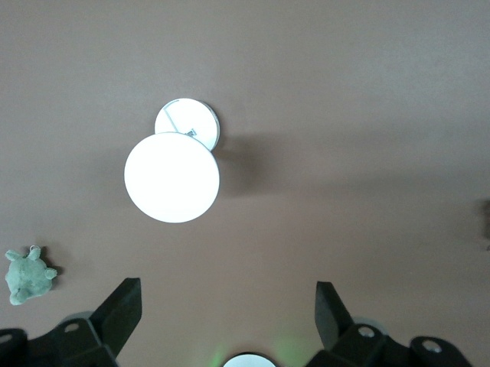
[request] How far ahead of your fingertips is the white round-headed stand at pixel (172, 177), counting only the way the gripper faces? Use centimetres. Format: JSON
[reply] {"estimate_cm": 21}
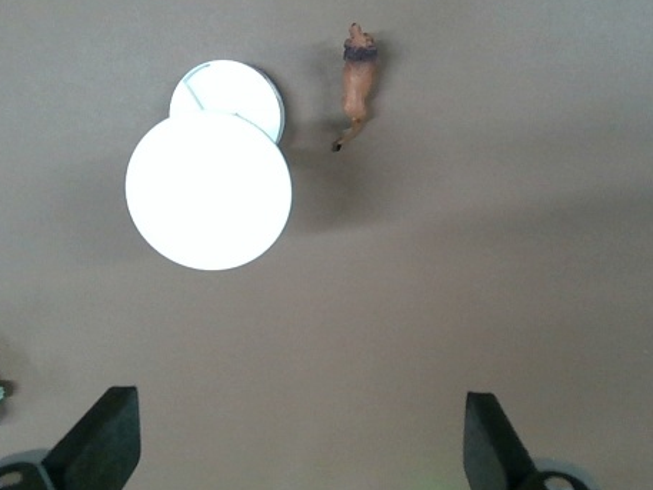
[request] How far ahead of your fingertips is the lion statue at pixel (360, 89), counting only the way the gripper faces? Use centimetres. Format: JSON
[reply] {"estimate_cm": 40}
